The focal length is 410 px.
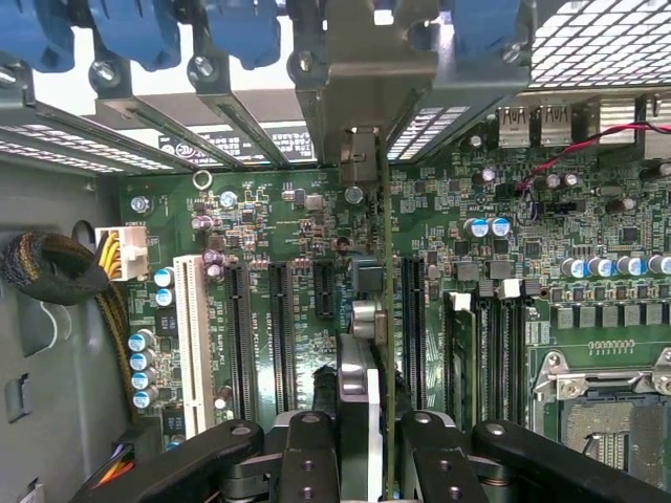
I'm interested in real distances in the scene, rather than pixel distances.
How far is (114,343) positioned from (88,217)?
0.196ft

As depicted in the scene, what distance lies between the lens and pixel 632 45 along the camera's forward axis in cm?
11.5

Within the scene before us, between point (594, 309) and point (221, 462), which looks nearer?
point (221, 462)

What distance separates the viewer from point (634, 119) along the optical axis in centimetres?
16.3

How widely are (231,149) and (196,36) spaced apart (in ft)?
0.227

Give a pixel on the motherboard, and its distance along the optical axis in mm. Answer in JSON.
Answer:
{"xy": [294, 240], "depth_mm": 194}

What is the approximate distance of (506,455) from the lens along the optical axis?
0.090 meters

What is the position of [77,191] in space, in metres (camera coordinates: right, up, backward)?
(-0.109, 0.028, -0.173)

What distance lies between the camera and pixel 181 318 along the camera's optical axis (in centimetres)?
18.4

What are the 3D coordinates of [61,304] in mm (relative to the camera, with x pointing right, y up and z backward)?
(-95, -17, -141)

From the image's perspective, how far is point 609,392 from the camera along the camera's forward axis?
19.6 cm

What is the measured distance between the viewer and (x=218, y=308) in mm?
196

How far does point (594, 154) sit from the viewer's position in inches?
7.39

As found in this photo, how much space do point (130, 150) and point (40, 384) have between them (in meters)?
0.092

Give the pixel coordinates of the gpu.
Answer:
(385, 314)

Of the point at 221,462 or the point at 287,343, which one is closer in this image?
the point at 221,462

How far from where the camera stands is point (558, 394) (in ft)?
0.636

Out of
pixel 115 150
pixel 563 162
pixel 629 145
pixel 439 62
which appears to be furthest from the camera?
pixel 563 162

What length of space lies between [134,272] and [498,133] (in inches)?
6.65
